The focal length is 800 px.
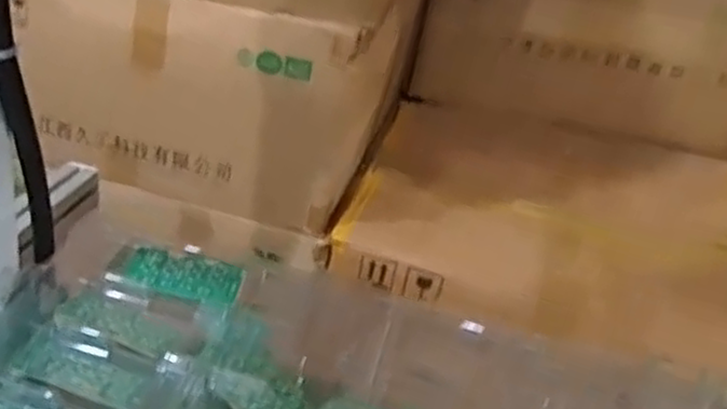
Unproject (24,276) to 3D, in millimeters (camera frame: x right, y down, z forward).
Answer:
(-275, 59, 611)

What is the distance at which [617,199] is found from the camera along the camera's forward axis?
4.131ft

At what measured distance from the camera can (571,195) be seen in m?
1.249

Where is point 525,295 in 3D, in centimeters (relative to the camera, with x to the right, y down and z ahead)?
(18.9, 10.9, 100.5)

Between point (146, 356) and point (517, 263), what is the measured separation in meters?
0.594

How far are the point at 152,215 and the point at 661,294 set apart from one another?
2.110ft

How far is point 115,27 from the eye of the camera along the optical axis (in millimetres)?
958

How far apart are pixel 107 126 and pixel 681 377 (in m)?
0.742

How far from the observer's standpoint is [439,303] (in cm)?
99.0

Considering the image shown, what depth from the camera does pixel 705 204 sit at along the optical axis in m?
1.254

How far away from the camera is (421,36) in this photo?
141.4cm

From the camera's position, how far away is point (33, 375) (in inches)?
20.25

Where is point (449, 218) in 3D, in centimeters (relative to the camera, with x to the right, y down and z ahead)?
(11.0, 2.0, 111.7)

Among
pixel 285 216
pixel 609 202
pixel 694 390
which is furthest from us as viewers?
pixel 609 202

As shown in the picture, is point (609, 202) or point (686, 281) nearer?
point (686, 281)

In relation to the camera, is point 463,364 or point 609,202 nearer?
point 463,364

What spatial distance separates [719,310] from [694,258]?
11.2 cm

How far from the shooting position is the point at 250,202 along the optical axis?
3.353ft

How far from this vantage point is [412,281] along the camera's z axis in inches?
39.47

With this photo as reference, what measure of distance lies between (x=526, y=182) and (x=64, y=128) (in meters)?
0.688

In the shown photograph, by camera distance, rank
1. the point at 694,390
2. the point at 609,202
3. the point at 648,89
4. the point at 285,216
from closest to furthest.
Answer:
the point at 694,390 < the point at 285,216 < the point at 609,202 < the point at 648,89

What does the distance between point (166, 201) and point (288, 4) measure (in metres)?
0.310
